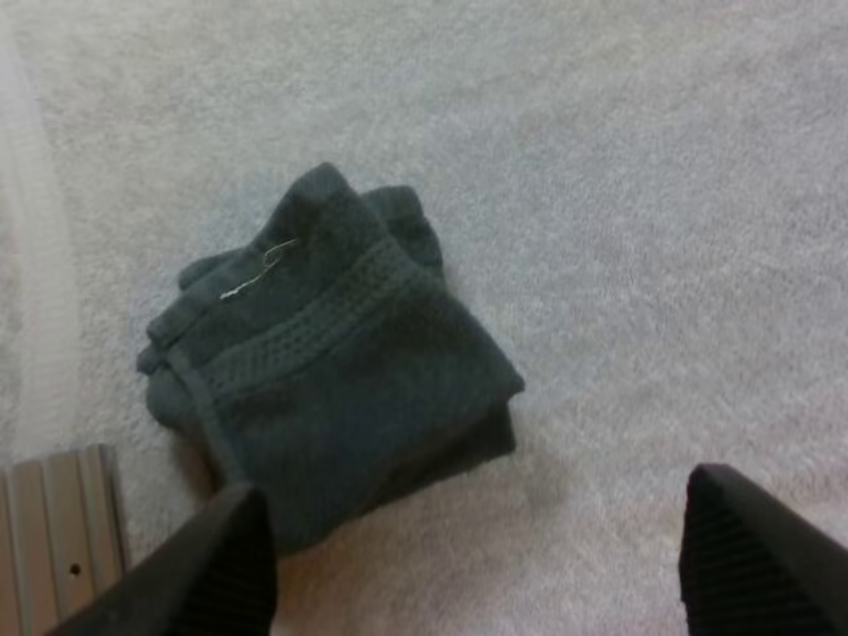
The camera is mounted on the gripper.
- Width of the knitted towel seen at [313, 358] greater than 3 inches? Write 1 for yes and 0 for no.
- 1
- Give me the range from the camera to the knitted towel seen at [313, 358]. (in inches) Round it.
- Maybe 15 inches.
